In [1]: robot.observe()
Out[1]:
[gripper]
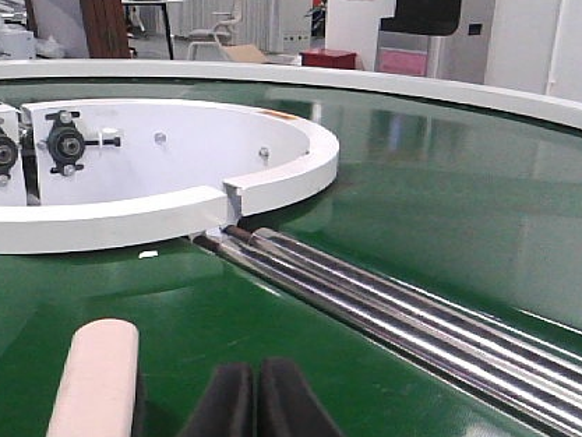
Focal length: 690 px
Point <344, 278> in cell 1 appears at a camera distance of 60.4 centimeters.
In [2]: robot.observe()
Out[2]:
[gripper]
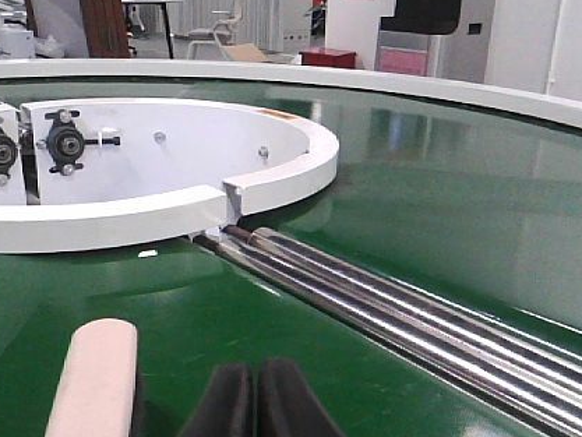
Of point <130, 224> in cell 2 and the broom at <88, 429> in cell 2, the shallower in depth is the broom at <88, 429> in cell 2.
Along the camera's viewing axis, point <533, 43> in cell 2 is 351.3 centimeters out.
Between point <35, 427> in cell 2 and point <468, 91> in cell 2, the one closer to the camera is point <35, 427> in cell 2.
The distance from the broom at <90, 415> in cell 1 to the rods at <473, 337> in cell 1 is 30.3 centimeters.
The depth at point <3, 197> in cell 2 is 104.8 centimeters.
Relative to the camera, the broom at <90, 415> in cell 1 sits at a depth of 31.1 centimeters.
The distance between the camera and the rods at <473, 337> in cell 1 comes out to 51.3 centimeters.
